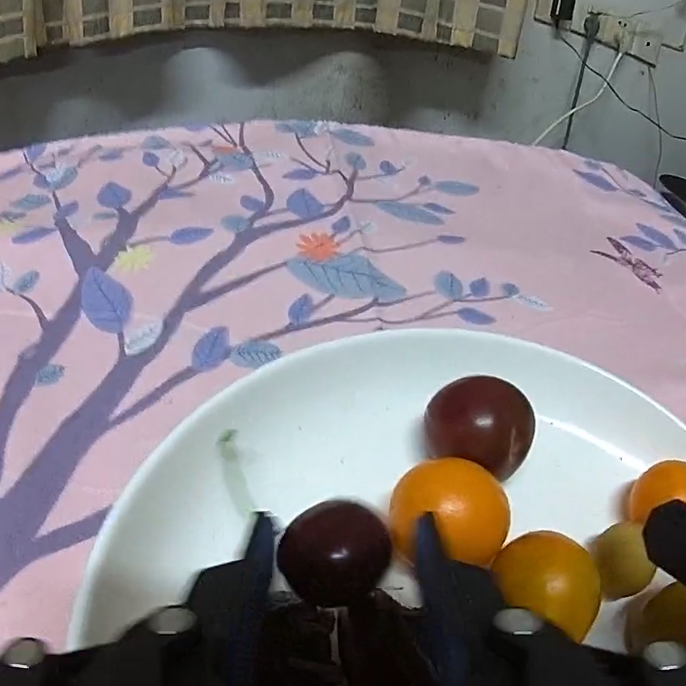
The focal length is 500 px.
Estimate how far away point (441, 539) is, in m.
0.108
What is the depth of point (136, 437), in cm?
19.1
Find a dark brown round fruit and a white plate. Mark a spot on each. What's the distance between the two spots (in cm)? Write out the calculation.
Dark brown round fruit: pixel (478, 418), depth ~ 16.5 cm
White plate: pixel (325, 422), depth ~ 18.4 cm
Offset across the image ~ 5.3 cm
Depth offset = 18.4 - 16.5 = 1.9 cm
Total distance = sqrt(offset across the image**2 + depth offset**2) = sqrt(5.3**2 + 1.9**2) = 5.6 cm
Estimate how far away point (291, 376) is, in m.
0.180
